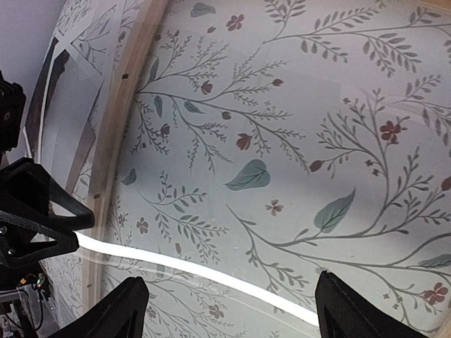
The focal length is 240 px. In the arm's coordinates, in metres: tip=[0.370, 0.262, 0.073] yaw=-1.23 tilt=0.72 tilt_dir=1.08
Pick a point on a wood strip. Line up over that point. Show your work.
Wood strip: pixel (138, 46)
Where the gripper would land: (279, 252)
Offset right in the image ≈ -0.121 m
Offset up in the image ≈ 0.181 m
Image right, in the arm's axes = (cos(yaw), sin(yaw)) = (cos(-1.23), sin(-1.23)) = (0.334, -0.942)
Image up, in the arm's axes = (-sin(yaw), cos(yaw)) = (0.942, 0.334)
Move = offset right · image right + offset up · image up = -0.121 · (0.334, -0.942) + 0.181 · (0.942, 0.334) = (0.130, 0.174) m
New position = tip + move = (0.370, 0.262) + (0.130, 0.174) = (0.500, 0.436) m
Length of the move = √(0.130² + 0.174²) = 0.217 m
Already lined up (within 0.02 m)? 0.217 ≥ 0.02, so no
